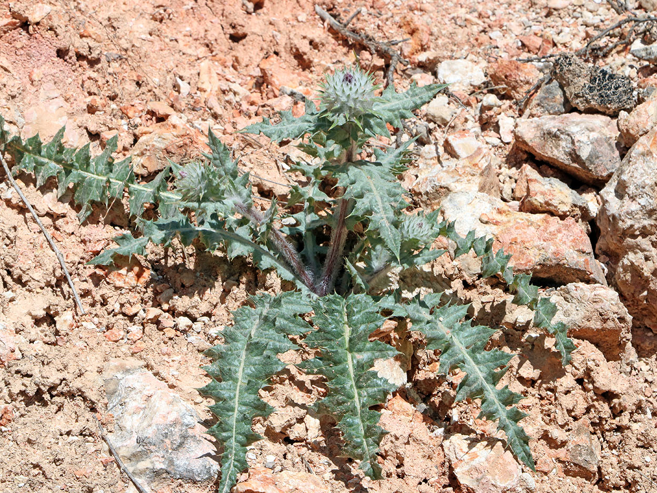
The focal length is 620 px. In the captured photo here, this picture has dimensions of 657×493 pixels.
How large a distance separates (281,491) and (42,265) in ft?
6.48

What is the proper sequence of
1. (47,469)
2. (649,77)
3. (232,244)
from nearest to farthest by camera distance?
(47,469), (232,244), (649,77)

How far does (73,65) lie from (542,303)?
3654 mm

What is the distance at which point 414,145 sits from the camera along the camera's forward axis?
15.7ft

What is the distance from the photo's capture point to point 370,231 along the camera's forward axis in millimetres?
3645

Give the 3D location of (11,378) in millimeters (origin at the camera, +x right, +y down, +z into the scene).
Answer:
(-1702, 706, 3303)

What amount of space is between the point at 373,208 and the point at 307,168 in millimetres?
667

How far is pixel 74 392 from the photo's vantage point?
3333 mm

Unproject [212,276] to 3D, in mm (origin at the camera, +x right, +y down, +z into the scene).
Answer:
(-749, 194, 3999)

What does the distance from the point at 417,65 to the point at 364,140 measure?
85.7 inches

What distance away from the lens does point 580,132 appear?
4.39 metres

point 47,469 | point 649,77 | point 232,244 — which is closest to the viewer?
point 47,469

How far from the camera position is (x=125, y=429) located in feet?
10.4

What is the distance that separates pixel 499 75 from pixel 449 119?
0.60 m

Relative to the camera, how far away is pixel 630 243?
398 cm

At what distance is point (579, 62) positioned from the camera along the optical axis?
4744 mm

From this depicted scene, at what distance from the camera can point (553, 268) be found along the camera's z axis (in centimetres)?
399

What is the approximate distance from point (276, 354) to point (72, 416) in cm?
113

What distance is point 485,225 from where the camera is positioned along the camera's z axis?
163 inches

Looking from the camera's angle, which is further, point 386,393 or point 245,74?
point 245,74

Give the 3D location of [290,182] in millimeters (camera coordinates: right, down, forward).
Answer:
(-275, -459, 4453)

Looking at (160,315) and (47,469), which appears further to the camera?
(160,315)
